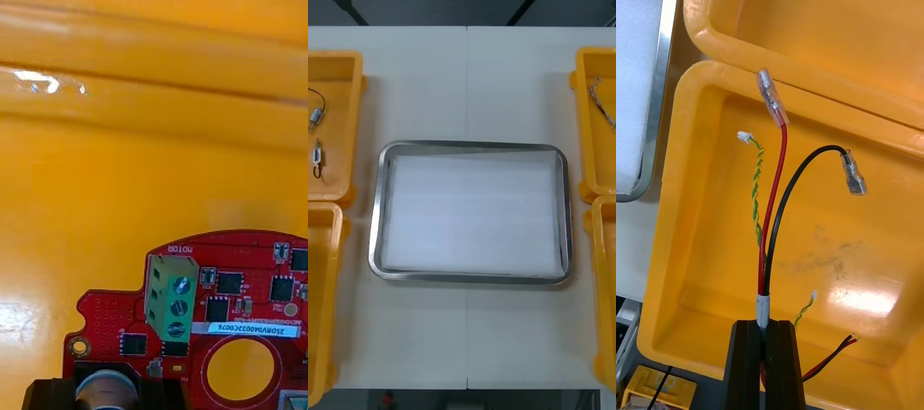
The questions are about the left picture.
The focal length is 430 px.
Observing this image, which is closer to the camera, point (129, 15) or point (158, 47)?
point (158, 47)

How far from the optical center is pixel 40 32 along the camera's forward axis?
12.8 cm

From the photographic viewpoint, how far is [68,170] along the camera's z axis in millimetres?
212

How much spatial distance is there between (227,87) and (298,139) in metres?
0.031

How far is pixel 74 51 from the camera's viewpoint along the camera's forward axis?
131mm

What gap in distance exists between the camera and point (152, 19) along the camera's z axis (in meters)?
0.190

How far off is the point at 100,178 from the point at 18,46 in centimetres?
9.5

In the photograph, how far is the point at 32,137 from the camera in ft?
0.668

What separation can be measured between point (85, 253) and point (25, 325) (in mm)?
58

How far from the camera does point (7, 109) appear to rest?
0.136 meters

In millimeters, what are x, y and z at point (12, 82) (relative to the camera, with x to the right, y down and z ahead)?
(-45, -39, 132)

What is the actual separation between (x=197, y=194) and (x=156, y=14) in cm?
8.9

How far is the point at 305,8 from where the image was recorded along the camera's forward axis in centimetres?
19.6

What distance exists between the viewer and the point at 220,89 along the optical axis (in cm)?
14.0

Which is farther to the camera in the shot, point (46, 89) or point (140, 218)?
point (140, 218)

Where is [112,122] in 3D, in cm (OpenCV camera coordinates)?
(-1.4, -2.7, 14.1)

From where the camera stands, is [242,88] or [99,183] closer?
[242,88]

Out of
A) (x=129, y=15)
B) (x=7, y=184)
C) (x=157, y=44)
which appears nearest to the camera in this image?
(x=157, y=44)

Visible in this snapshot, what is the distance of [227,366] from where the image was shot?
26.7 cm

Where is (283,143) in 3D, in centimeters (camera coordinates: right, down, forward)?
(4.3, -2.1, 15.0)

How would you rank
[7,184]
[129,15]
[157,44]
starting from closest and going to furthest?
[157,44], [129,15], [7,184]

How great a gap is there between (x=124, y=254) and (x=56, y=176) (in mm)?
56

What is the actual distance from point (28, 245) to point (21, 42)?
0.123 m
